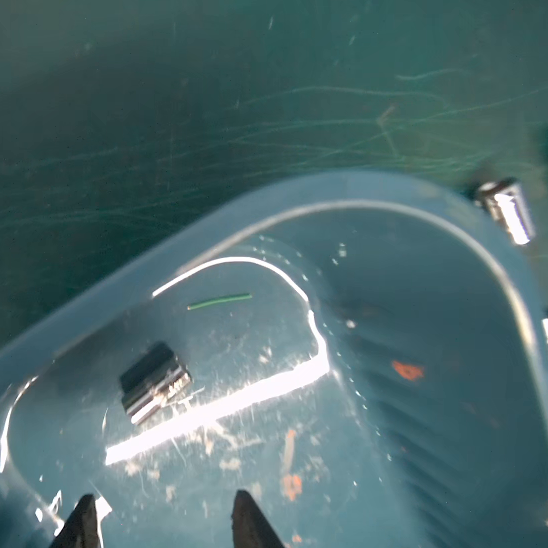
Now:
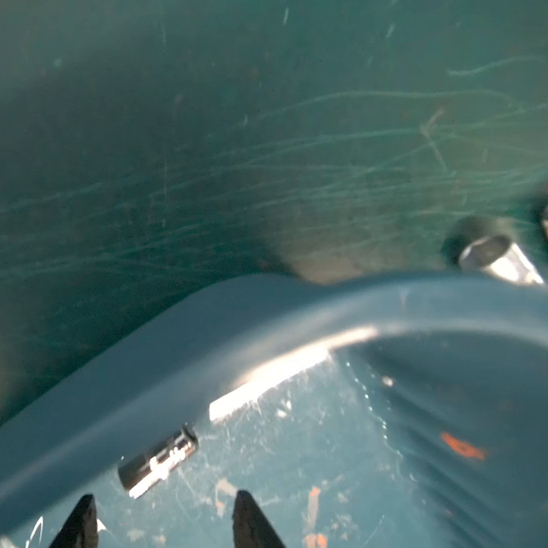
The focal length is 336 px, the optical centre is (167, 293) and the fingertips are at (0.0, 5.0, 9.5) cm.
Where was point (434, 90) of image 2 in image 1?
[386, 90]
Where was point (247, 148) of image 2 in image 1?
[239, 127]
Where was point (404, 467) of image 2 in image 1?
[367, 413]
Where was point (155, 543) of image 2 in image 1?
[150, 478]
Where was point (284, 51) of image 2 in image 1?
[269, 50]
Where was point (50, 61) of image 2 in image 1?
[82, 45]
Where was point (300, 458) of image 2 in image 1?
[279, 402]
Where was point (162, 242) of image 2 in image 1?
[167, 202]
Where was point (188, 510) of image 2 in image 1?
[180, 447]
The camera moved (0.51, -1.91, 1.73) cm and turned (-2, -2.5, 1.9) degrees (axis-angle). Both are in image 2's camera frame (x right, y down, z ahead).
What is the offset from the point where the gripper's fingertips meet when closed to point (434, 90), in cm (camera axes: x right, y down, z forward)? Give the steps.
Match in image 1: (386, 90)
Lens distortion: small, but non-square pixels can throw off triangulation
Depth ≈ 8.8 cm
Right of the camera ≈ 7.0 cm
Down from the camera ≈ -5.0 cm
From the fingertips = (right, down, depth) − fingertips = (7.0, -5.0, 8.8) − (0.0, 5.0, 9.5) = (7.0, -10.0, -0.7) cm
If I closed now, would that point be between the fingertips? no
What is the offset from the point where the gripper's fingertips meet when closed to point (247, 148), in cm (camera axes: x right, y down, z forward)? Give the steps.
Match in image 1: (239, 127)
Lens distortion: small, but non-square pixels can throw off triangulation
Depth ≈ 8.9 cm
Right of the camera ≈ 2.1 cm
Down from the camera ≈ -3.6 cm
From the fingertips = (right, down, depth) − fingertips = (2.1, -3.6, 8.9) − (0.0, 5.0, 9.5) = (2.1, -8.6, -0.6) cm
If I closed now, would that point be between the fingertips? no
